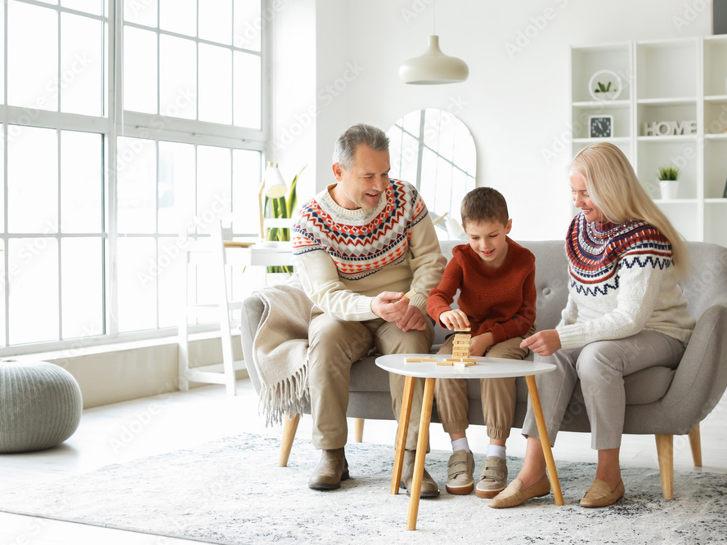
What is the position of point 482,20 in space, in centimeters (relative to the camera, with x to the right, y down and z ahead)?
(77, -162, 559)

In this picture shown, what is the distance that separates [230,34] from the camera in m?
5.41

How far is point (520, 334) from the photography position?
98.9 inches

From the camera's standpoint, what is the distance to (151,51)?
4751mm

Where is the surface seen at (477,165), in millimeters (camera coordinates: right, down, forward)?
(740, -693, 5636)

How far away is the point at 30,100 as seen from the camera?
3.99 meters

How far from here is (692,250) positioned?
8.93 feet

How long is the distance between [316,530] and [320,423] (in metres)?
0.42

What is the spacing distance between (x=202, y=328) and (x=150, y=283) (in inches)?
17.6

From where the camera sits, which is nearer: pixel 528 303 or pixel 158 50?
pixel 528 303

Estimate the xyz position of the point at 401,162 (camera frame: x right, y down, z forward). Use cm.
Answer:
(26, -75, 589)

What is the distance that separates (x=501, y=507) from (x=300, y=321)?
90cm

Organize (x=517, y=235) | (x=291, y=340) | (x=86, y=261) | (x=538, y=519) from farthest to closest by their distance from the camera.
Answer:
(x=517, y=235)
(x=86, y=261)
(x=291, y=340)
(x=538, y=519)

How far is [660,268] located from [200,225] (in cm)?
329

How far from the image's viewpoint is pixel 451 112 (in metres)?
5.73

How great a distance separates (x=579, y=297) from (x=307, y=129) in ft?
11.1

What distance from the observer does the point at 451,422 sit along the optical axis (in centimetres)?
245

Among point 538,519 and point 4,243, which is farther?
point 4,243

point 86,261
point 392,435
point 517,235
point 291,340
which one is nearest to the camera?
point 291,340

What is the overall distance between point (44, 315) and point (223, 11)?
7.47 ft

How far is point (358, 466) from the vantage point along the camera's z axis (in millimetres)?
2801

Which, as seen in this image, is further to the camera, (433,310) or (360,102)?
(360,102)

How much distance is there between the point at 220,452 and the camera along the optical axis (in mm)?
3037
